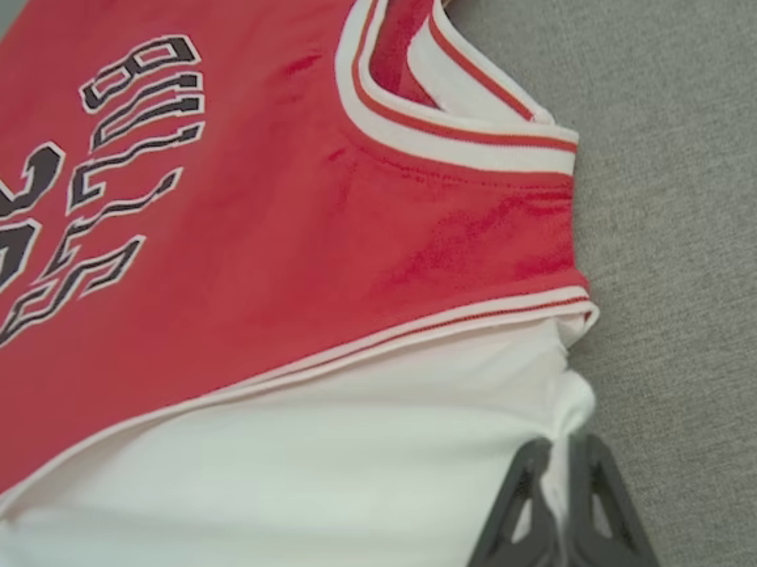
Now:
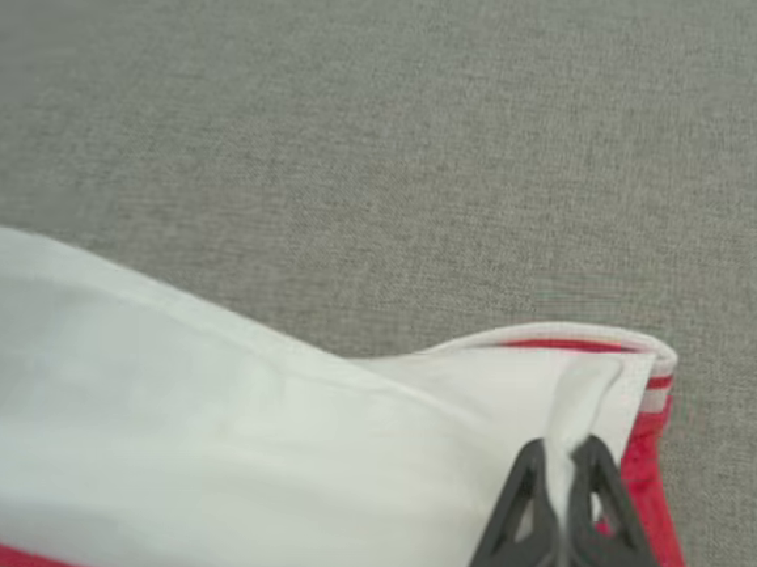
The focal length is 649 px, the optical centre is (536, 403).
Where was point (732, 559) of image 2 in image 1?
[561, 87]
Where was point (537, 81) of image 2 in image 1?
out of view
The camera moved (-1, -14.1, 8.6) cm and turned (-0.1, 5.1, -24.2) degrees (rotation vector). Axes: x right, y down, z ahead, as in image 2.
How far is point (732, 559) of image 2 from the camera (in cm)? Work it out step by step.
Same point in image 1: (561, 87)
Lens distortion: small
With the camera's turn undone = (561, 87) rotated by (0.1, -5.1, 24.2) degrees = (632, 114)
Shift in y = 114 - 559 = -445 px
Pixels from centre = 114 - 403 = -289 px
Depth = (focal length × move down - pixels from centre × move ahead) / shift = (649 × (-14.1) - (-289) × 8.6) / (-445) = (-9150.9 - (-2485.4)) / (-445) = -6665.5 / (-445) = 15.0 cm
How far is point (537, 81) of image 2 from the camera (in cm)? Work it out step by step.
Same point in image 1: out of view, so can't triangulate
Estimated depth ≈ 20.4 cm
